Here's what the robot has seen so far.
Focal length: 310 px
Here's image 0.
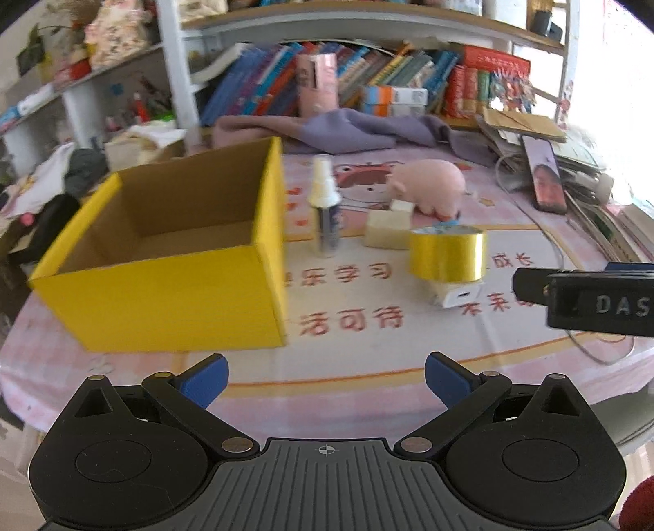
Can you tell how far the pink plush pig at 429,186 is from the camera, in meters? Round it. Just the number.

0.37

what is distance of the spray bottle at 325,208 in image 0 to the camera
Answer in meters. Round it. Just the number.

0.30

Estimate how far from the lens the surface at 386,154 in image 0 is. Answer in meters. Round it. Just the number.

0.56

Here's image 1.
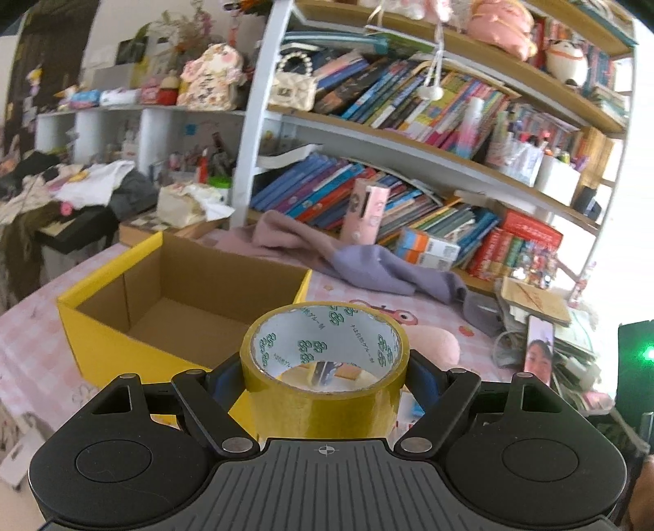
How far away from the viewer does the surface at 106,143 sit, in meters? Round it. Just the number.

0.92

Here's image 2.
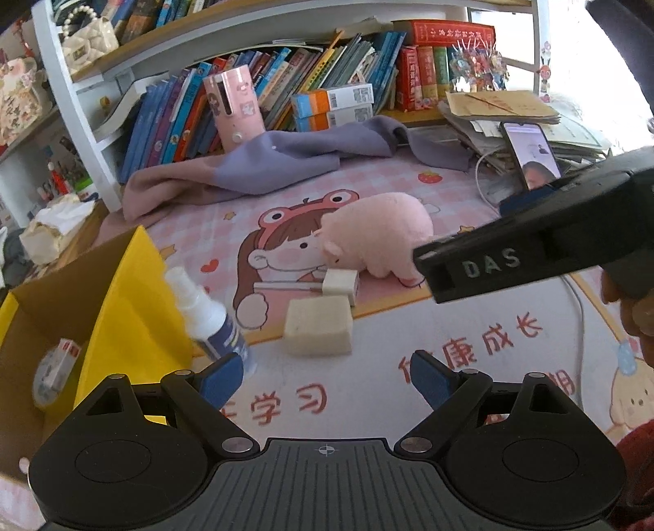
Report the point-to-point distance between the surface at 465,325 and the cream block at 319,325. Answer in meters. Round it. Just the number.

0.13

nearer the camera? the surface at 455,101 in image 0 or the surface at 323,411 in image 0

surface at 323,411 in image 0

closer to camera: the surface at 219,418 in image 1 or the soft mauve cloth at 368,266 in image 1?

surface at 219,418 in image 1

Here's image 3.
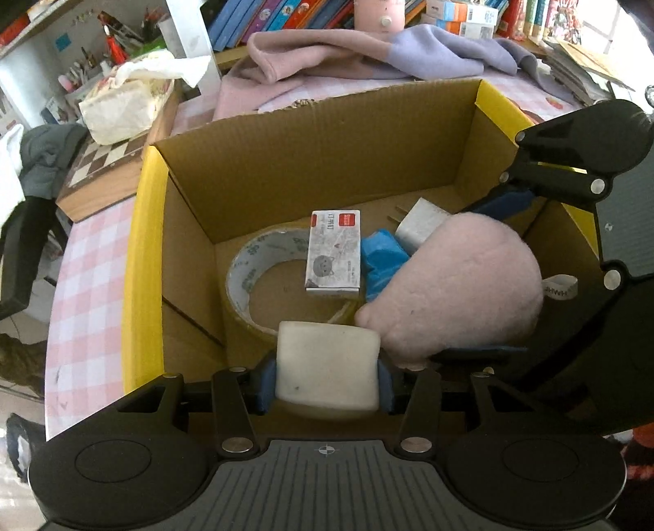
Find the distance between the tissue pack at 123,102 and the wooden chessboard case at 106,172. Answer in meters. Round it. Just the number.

0.08

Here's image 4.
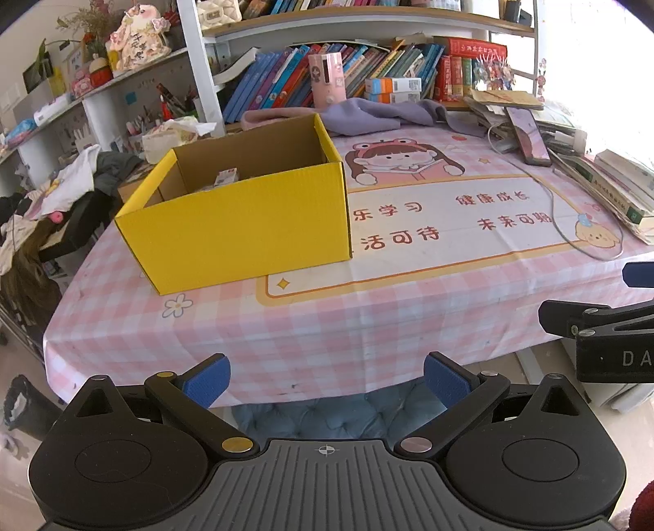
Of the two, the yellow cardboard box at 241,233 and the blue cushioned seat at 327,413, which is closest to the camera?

yellow cardboard box

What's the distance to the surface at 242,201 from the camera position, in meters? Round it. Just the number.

0.27

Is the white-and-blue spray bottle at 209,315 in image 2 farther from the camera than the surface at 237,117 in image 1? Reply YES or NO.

NO

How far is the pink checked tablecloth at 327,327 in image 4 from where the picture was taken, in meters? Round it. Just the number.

0.30

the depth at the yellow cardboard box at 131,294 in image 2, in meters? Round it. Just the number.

0.19

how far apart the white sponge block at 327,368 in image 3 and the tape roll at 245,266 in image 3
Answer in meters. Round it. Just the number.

0.11

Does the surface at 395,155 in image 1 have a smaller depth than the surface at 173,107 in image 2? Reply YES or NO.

NO

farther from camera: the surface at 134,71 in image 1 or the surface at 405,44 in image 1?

surface at 134,71 in image 1

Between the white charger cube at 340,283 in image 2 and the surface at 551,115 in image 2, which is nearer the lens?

white charger cube at 340,283 in image 2

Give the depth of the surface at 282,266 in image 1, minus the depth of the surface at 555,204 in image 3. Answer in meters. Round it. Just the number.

0.26

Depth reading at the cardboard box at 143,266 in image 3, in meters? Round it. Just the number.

0.12

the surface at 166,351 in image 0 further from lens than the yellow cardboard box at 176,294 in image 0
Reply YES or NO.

YES

